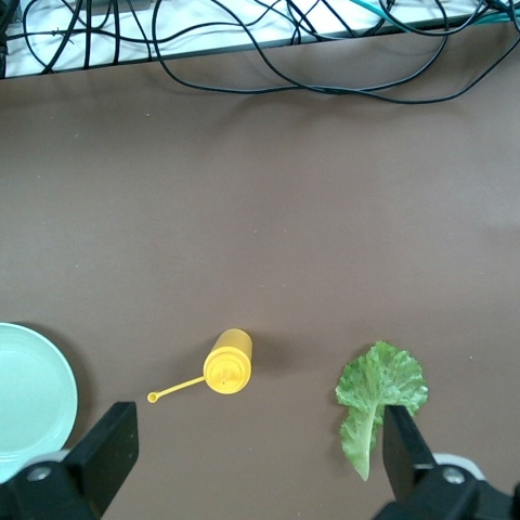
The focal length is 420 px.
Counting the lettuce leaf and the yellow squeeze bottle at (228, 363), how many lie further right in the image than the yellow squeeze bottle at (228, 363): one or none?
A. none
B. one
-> B
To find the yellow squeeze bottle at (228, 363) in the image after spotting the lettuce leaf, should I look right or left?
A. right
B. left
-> B
